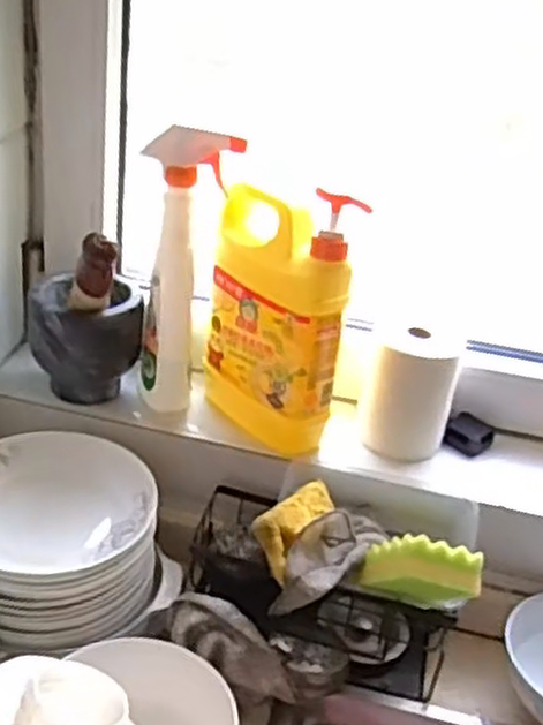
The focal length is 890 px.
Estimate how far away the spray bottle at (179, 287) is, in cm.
79.6
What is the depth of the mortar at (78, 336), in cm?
83.9
